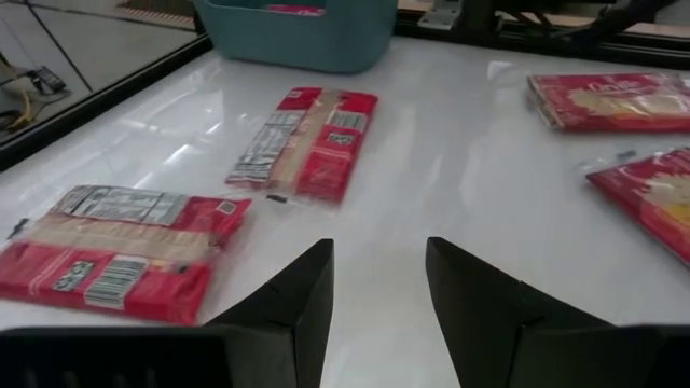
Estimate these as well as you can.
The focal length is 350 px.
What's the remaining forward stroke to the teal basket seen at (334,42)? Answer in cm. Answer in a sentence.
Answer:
Only counting the approach direction, the teal basket seen at (334,42) is forward of the fingertip plane by 34.6 centimetres.
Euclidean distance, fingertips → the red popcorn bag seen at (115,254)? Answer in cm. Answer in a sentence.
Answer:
The gap from the gripper tips to the red popcorn bag seen at (115,254) is around 20.9 centimetres.
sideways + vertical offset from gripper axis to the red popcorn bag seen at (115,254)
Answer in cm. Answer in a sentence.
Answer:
Aligning the claw with the red popcorn bag seen at (115,254) in the tool frame takes 16.7 centimetres to the left and 6.1 centimetres down.
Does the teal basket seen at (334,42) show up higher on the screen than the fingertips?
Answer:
Yes.
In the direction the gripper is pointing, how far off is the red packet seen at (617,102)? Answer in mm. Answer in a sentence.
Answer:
Counting only the direction the gripper points, the red packet seen at (617,102) is ahead of the jaw tips by 265 millimetres.
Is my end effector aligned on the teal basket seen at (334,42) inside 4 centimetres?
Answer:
no
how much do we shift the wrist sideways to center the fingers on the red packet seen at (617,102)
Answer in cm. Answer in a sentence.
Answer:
The arm's lateral step to align the jaws with the red packet seen at (617,102) is 26.1 centimetres to the right.
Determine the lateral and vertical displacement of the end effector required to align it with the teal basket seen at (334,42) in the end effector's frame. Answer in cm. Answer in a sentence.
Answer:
The alignment correction needed for the teal basket seen at (334,42) in the end effector's frame is 2.6 centimetres to the left and 8.7 centimetres up.
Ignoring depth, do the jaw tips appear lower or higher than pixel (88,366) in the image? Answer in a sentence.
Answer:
In the image, the jaw tips appear higher than pixel (88,366).
